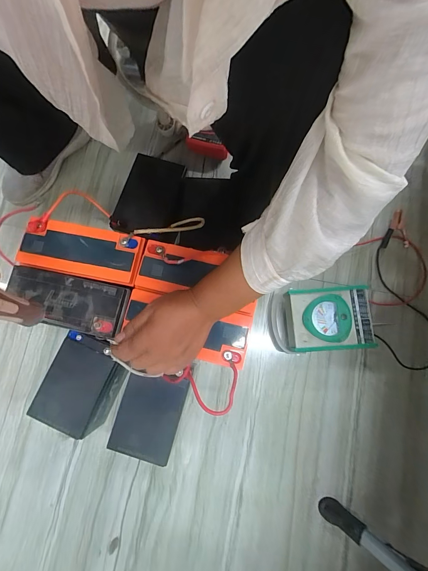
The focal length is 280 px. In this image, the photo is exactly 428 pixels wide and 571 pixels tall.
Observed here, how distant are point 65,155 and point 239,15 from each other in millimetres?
639

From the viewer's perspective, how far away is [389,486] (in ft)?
1.730

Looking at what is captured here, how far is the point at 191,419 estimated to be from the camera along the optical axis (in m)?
0.551

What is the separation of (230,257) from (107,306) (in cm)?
20.7

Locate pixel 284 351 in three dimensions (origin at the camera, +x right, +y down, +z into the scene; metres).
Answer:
(0.136, 0.126, 0.540)

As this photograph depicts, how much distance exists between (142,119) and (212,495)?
818 millimetres

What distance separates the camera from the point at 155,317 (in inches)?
13.35

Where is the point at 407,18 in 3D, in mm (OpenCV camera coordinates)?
(96, -132, 140)

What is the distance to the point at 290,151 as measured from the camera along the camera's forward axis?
9.55 inches

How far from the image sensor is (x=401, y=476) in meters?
0.531

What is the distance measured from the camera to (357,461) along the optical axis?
0.534 metres

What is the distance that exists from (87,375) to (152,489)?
25.7cm

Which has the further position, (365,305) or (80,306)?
(365,305)

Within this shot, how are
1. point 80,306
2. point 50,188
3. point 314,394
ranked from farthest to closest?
point 50,188 → point 314,394 → point 80,306

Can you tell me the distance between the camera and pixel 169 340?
33.5cm

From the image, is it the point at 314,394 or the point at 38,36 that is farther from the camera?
the point at 314,394

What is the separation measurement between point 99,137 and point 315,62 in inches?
11.98

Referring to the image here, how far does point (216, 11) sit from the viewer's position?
0.425 ft

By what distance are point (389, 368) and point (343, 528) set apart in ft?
0.966

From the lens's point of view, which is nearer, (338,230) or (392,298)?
(338,230)

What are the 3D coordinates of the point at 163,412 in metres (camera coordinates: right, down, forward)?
(-0.083, 0.207, 0.462)

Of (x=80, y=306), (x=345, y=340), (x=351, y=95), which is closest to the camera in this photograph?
(x=351, y=95)

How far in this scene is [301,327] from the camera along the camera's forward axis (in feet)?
1.677
